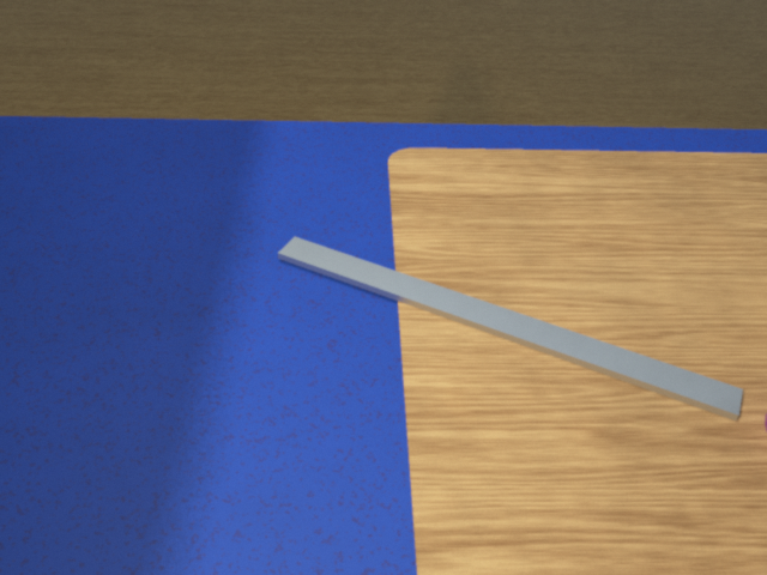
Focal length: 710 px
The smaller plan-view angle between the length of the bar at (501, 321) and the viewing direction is 65 deg.
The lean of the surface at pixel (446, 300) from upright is 90 deg.
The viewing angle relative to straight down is 50 deg.
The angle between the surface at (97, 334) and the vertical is 90 deg.
